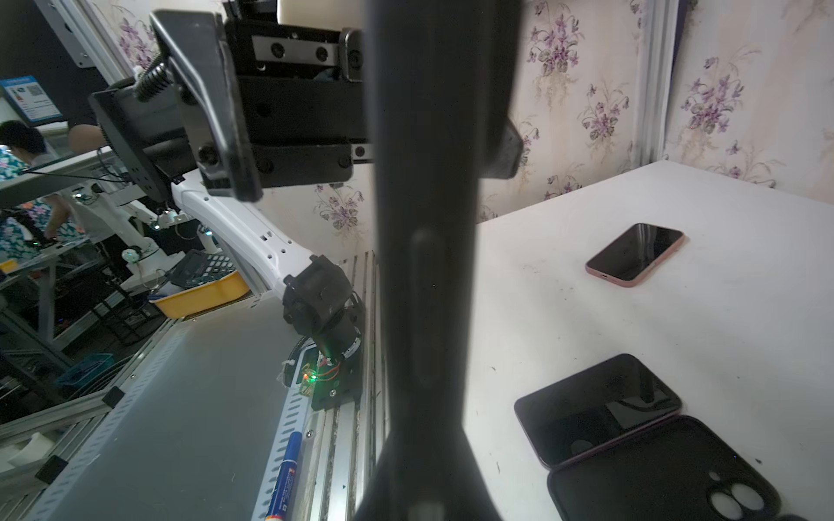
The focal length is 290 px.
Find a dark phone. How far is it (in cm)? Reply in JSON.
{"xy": [574, 417], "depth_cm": 29.8}
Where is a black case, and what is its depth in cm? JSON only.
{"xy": [647, 480], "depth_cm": 24.4}
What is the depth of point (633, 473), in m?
0.25
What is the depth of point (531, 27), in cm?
59.6
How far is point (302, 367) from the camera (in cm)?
46.2
